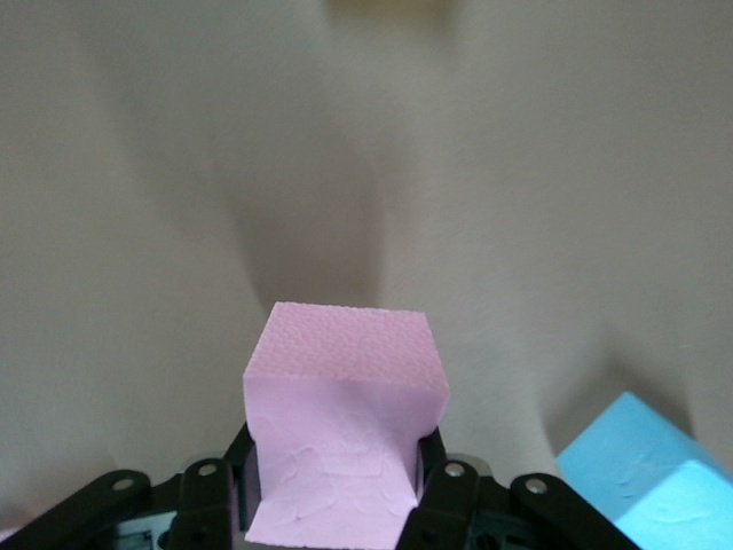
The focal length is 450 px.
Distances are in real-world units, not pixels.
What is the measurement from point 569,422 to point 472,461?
0.06 metres

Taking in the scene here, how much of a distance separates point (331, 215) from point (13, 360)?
217 mm

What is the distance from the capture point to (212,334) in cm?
25.7

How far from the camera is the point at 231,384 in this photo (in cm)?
26.6

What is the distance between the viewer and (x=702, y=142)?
21.8 centimetres

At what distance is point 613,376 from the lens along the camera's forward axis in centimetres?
25.5

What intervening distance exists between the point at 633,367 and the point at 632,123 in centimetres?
13.4

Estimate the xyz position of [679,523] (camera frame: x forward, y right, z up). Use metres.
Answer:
(0.211, 0.148, -0.116)

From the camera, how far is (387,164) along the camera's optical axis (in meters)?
0.23

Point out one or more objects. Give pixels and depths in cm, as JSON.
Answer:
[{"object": "pink cube", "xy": [339, 442], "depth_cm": 12.9}]

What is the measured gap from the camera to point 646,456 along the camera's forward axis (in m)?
0.22

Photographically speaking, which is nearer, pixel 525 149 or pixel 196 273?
pixel 525 149

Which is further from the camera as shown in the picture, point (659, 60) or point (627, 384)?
point (627, 384)

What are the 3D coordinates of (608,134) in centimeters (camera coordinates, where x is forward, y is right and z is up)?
(21.9, 11.8, 7.2)

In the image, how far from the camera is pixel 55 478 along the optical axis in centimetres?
29.2

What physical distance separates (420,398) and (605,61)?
18.9cm

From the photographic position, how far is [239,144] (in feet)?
0.75

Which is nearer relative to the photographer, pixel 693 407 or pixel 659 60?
pixel 659 60
